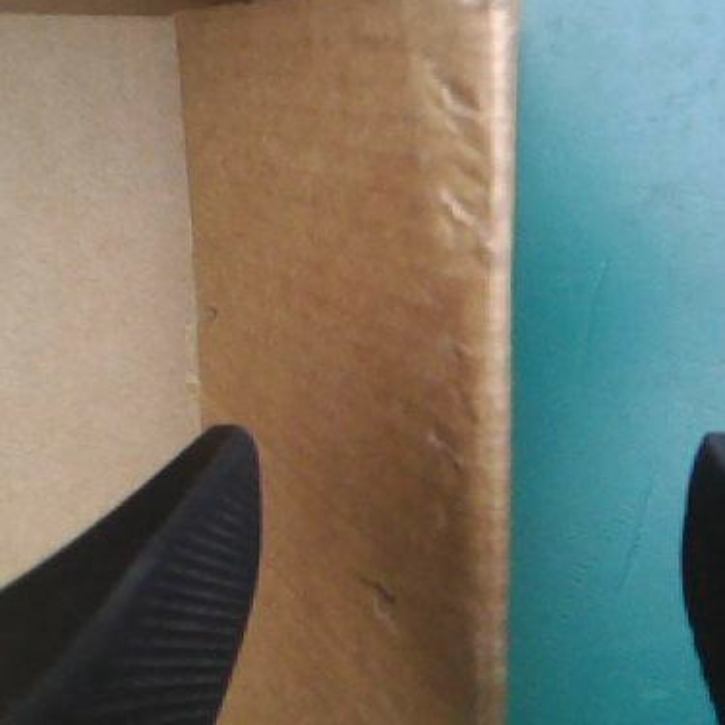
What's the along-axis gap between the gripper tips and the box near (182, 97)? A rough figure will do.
Approx. 104 mm
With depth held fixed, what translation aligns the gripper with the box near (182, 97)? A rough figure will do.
63 mm to the left / 30 mm up
